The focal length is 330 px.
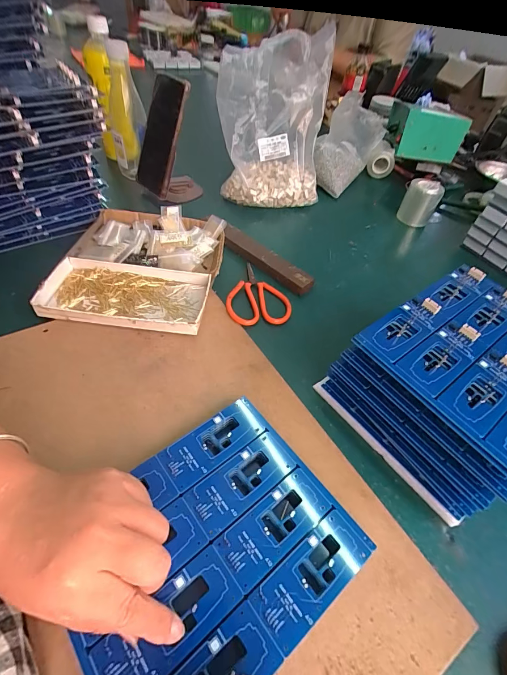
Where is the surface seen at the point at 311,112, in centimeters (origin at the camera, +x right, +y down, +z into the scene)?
(9.2, -36.0, 53.5)

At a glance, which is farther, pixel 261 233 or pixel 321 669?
pixel 261 233

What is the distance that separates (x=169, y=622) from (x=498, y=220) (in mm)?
629

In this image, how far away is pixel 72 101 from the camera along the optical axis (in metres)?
0.440

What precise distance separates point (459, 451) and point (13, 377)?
0.411 metres

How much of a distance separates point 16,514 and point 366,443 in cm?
28.3

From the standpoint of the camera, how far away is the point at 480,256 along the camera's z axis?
55.9cm

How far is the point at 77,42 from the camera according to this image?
1.216 m

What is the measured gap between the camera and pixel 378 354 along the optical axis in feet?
0.950

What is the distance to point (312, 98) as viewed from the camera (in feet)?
1.684

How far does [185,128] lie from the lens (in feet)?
1.826

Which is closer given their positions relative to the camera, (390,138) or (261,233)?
(261,233)

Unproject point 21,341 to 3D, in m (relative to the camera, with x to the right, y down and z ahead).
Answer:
(-0.251, 0.005, 0.362)

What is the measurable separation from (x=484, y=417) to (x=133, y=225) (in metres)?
0.485

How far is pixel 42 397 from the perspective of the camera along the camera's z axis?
331 millimetres

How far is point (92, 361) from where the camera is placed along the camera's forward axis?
0.356m

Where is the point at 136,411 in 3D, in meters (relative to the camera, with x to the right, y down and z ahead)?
(-0.115, 0.072, 0.327)

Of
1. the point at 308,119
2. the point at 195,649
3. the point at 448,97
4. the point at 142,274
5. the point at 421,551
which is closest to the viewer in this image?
the point at 195,649

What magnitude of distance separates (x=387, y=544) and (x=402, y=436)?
8.8 cm

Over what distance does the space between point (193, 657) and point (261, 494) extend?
0.104m

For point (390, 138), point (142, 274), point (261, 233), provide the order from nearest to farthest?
point (142, 274), point (261, 233), point (390, 138)

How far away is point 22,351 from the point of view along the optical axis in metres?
0.355

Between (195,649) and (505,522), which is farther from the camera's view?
(505,522)
